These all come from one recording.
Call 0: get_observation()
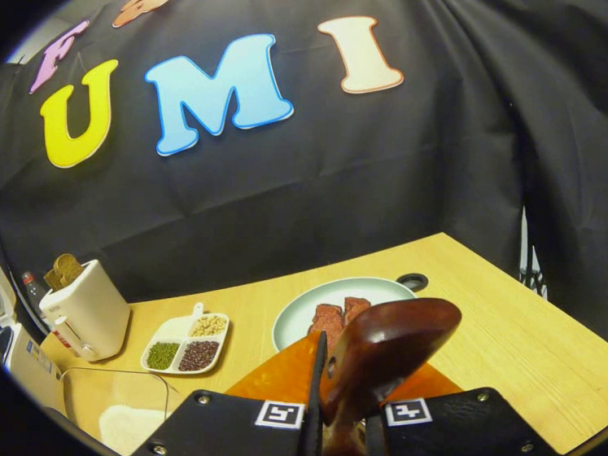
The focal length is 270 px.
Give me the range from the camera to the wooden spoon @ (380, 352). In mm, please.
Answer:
54 mm
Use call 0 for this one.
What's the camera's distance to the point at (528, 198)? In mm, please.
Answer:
520 mm
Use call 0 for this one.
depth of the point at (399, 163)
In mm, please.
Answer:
572 mm
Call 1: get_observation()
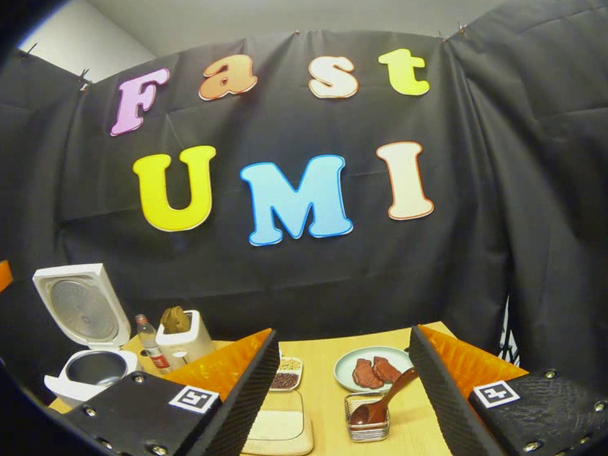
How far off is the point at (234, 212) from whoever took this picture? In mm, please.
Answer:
839 mm
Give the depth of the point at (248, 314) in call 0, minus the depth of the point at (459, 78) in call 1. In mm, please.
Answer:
-422 mm
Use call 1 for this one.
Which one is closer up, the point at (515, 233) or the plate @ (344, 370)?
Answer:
the plate @ (344, 370)
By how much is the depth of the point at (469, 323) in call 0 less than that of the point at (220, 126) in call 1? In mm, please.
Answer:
559 mm
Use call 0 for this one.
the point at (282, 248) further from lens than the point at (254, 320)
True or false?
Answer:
true
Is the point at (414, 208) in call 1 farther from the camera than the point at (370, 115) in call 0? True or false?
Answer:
true
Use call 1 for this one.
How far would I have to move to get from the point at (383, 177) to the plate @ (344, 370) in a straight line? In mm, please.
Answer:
692 mm
